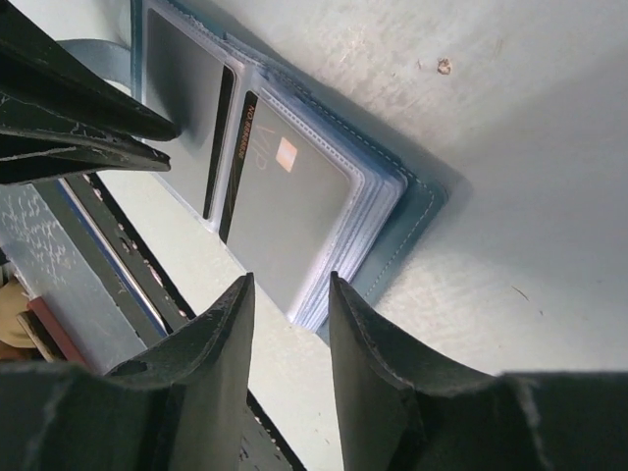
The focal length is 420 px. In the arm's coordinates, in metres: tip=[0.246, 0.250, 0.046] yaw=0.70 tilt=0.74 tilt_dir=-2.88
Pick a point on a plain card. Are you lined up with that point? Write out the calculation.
Plain card: at (181, 98)
Spot straight below the gripper: (323, 257)
Offset right in the image ≈ -0.089 m
Offset up in the image ≈ 0.042 m
Image right, in the arm's axes = (cos(yaw), sin(yaw)) = (cos(0.70), sin(0.70)) = (0.765, 0.644)
Image up, in the arm's axes = (-sin(yaw), cos(yaw)) = (-0.644, 0.765)
Move = offset right × image right + offset up × image up = -0.089 × (0.765, 0.644) + 0.042 × (-0.644, 0.765) = (-0.095, -0.025) m
Target = tip + move = (0.246, 0.250) + (-0.095, -0.025) = (0.151, 0.225) m
Distance to move = √((-0.095)² + (-0.025)²) = 0.098 m
Lined up (within 0.02 m)? 0.098 ≥ 0.02, so no
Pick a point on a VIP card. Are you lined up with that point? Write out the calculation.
VIP card: at (292, 196)
Spot straight below the gripper: (323, 257)
Offset right in the image ≈ -0.017 m
Offset up in the image ≈ 0.021 m
Image right, in the arm's axes = (cos(yaw), sin(yaw)) = (cos(0.70), sin(0.70)) = (0.765, 0.644)
Image up, in the arm's axes = (-sin(yaw), cos(yaw)) = (-0.644, 0.765)
Move = offset right × image right + offset up × image up = -0.017 × (0.765, 0.644) + 0.021 × (-0.644, 0.765) = (-0.027, 0.005) m
Target = tip + move = (0.246, 0.250) + (-0.027, 0.005) = (0.219, 0.255) m
Distance to move = √((-0.027)² + 0.005²) = 0.027 m
Lined up (within 0.02 m)? 0.027 ≥ 0.02, so no
